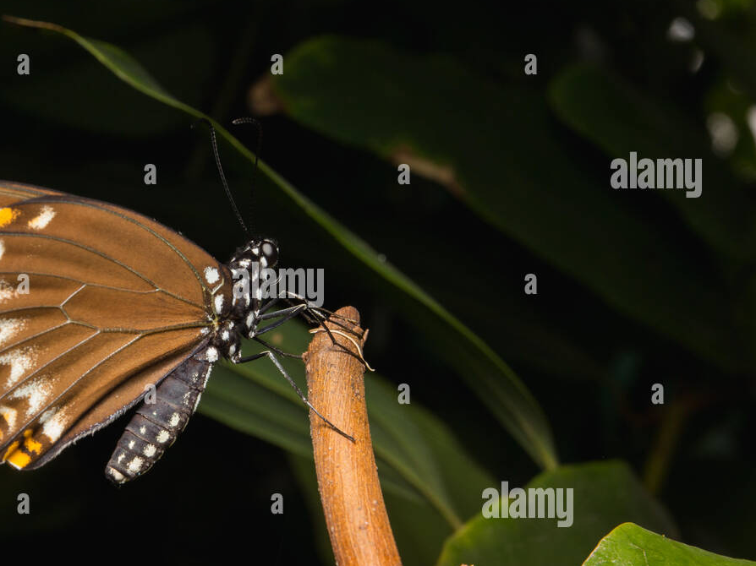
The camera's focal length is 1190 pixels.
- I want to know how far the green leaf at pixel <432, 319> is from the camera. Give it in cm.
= 13.5
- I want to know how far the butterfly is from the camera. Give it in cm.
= 14.2
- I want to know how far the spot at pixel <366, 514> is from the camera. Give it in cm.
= 9.9
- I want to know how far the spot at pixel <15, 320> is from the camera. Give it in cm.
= 14.3
